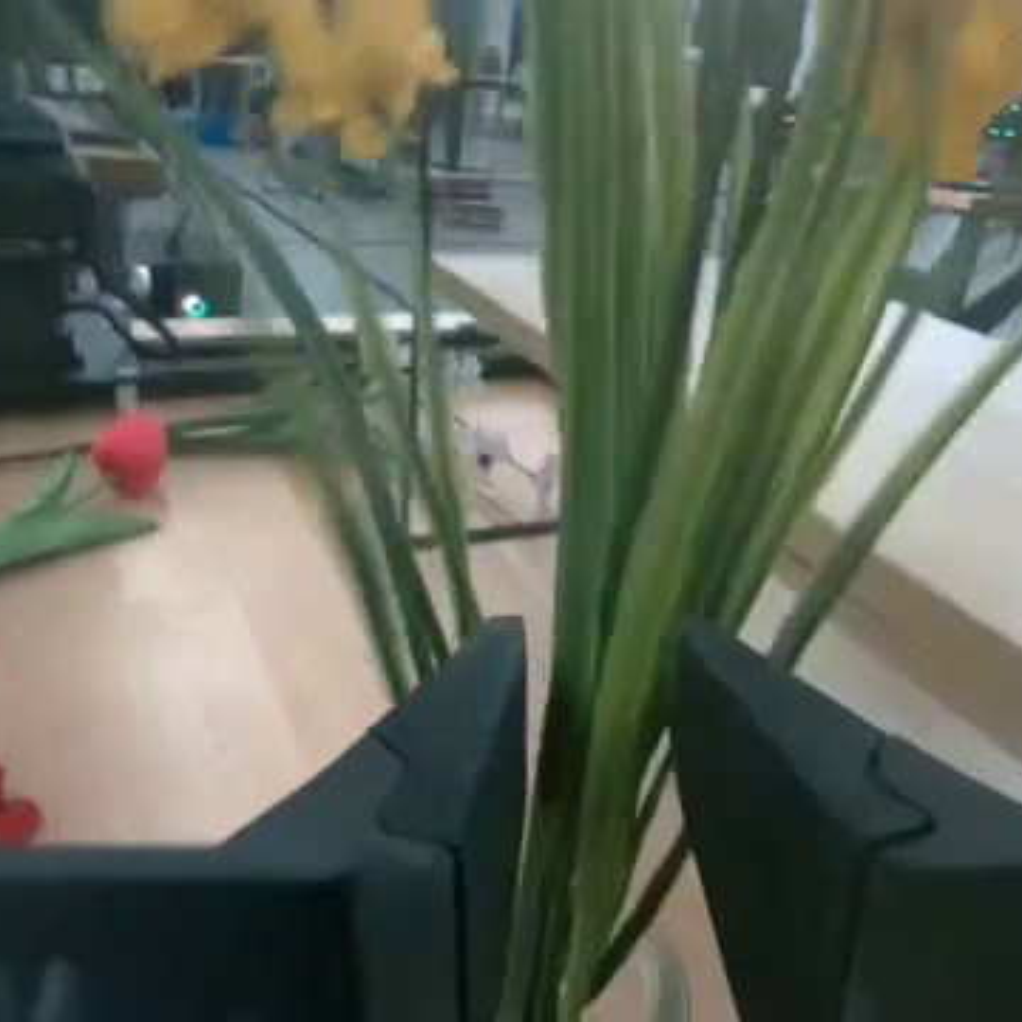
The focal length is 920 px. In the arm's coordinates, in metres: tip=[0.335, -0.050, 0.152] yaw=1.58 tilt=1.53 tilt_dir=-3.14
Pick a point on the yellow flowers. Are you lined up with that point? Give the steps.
Yellow flowers: at (606, 339)
Going straight down, the gripper lands at: (607, 660)
Offset right in the image ≈ -0.003 m
Offset up in the image ≈ 0.012 m
Image right, in the arm's axes = (cos(yaw), sin(yaw)) = (cos(1.58), sin(1.58)) = (-0.009, 1.000)
Image up, in the arm's axes = (-sin(yaw), cos(yaw)) = (-1.000, -0.009)
Move = offset right · image right + offset up · image up = -0.003 · (-0.009, 1.000) + 0.012 · (-1.000, -0.009) = (-0.012, -0.003) m
Target = tip + move = (0.335, -0.050) + (-0.012, -0.003) = (0.323, -0.053) m
Length of the move = √((-0.012)² + (-0.003)²) = 0.012 m
Lined up (within 0.02 m)? 0.012 < 0.02, so yes
